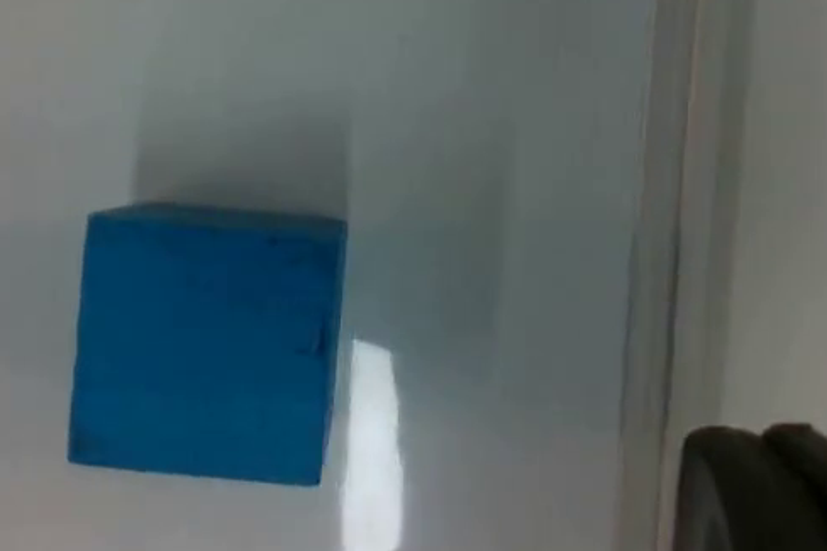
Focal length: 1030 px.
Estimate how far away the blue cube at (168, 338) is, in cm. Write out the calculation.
Actual span ≈ 5.0 cm
Edge pixels: (76, 331), (336, 353)
Span in the image = √((336 − 76)² + (353 − 331)²) = 261 px
Depth = focal length × actual span / span in the image = 1030 × 5.0 / 261 = 19.7 cm
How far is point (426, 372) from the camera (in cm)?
24.8
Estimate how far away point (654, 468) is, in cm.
24.6
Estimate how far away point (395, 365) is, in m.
0.248
